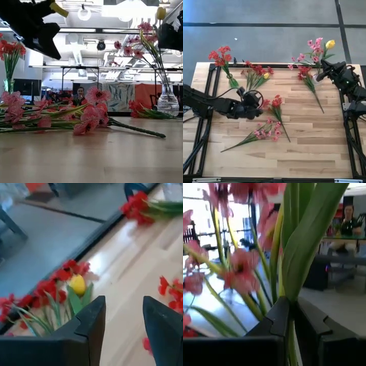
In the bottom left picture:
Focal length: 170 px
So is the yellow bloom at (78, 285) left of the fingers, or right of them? left
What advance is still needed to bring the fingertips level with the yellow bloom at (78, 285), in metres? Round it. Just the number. 0.21
